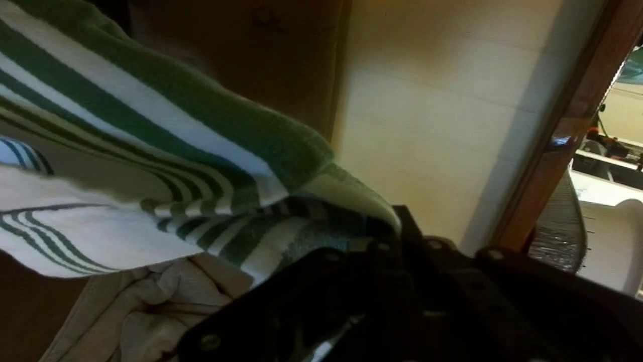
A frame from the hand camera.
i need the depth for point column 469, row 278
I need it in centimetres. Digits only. 10
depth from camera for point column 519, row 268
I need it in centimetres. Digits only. 11
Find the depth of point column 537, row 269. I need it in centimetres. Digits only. 11
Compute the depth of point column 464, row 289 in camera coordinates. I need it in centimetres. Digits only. 10
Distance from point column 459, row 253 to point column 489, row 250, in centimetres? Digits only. 1
